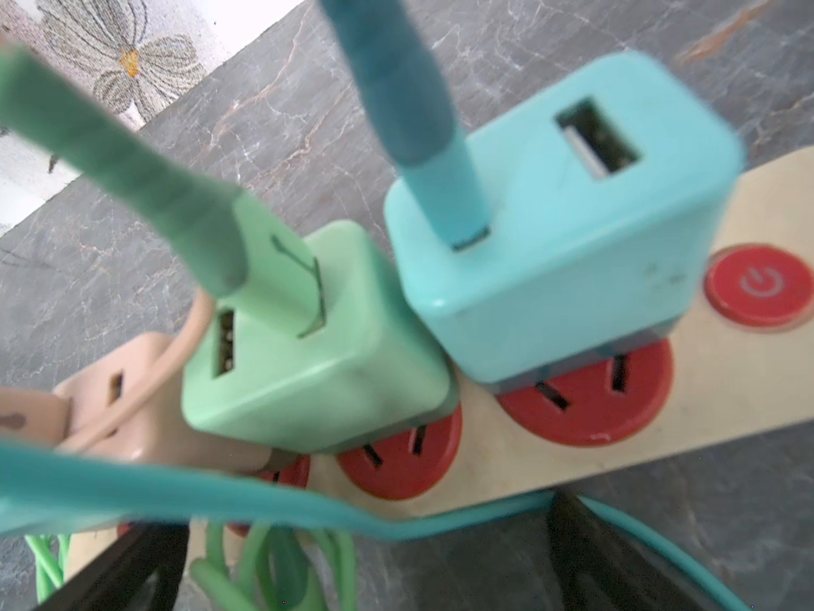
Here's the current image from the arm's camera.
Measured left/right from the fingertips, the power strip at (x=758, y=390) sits 0.095 m to the right.
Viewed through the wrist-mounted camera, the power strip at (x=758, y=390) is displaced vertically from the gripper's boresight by 0.033 m up.
